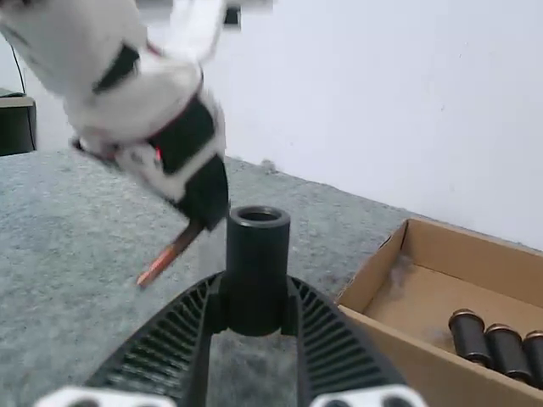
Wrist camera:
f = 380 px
Prompt: Could you work out the distance between the black sleeve near (256, 255) and pixel (53, 176)?
A) 23.1 cm
B) 44.3 cm
Response: B

Prompt: The black sleeve near (256, 255) and pixel (53, 176): which is further from the camera?
A) pixel (53, 176)
B) the black sleeve near (256, 255)
Response: A

Prompt: Between pixel (270, 23) and pixel (220, 376), what's closest to the camera?
A) pixel (220, 376)
B) pixel (270, 23)
Response: A

Prompt: From this vantage point, how far off is pixel (417, 257)?
A) 34.5 cm
B) 22.5 cm
C) 14.6 cm
D) 9.5 cm
Response: A

Prompt: Give me the range from the camera to pixel (238, 90).
A) 119.7 cm
B) 55.7 cm
C) 25.9 cm
D) 257.4 cm
Response: B

Prompt: Based on this photo, what's the distance between pixel (270, 23) and pixel (411, 206)?
A) 137.4 cm
B) 63.9 cm
C) 295.2 cm
D) 29.8 cm
Response: D

Prompt: the camera and pixel (304, 159) more than 90 cm apart?
A) Yes
B) No
Response: B

